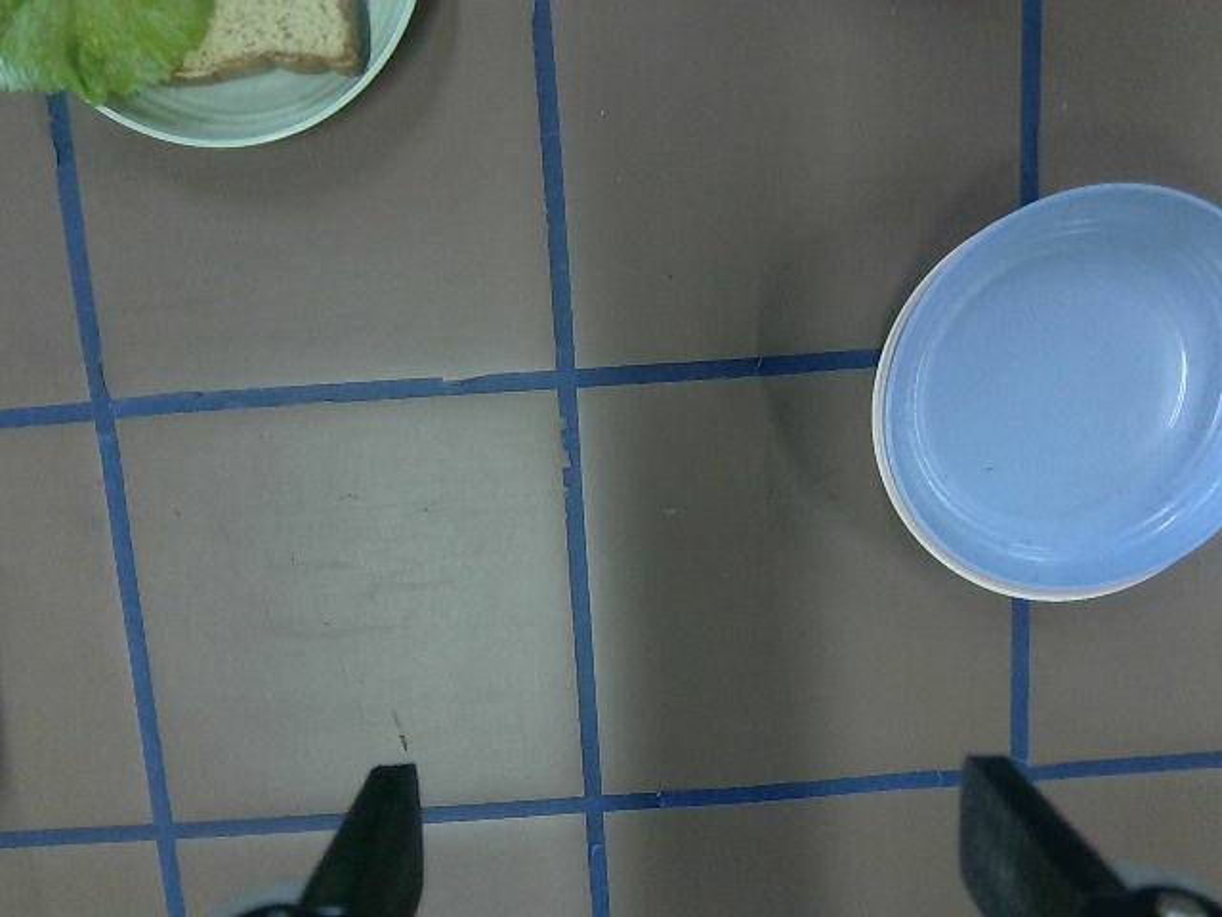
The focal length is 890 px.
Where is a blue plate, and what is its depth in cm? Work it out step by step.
Position in the image: (1051, 383)
Endpoints: (1048, 199), (1048, 598)
Span in the image = 598 − 199 = 399 px
Real span ≈ 20.2 cm
Depth = focal length × real span ÷ span in the image = 890 × 20.2 ÷ 399 = 45.1 cm
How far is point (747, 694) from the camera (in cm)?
50.6
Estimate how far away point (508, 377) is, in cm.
46.9
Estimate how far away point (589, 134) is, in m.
0.446
